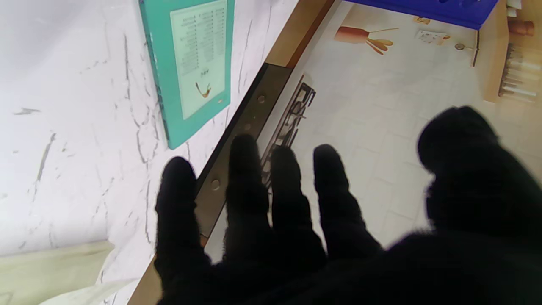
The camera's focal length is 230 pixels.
* **distance from the surface at <77, 173> to the surface at <56, 165>:** 0.9 inches
* **the surface at <56, 165> distance from viewpoint:** 7.3 inches
* **camera-to-surface at <77, 173> distance:** 8.2 inches
* **the surface at <207, 141> observed depth:** 17.9 inches
* **the surface at <388, 28> distance from lens:** 31.8 inches
* **the surface at <177, 48> distance from lens:** 10.2 inches
* **straight-line distance the surface at <78, 140> to the surface at <207, 141>:** 10.3 inches
* **lens-to-surface at <78, 140> distance:** 7.7 inches
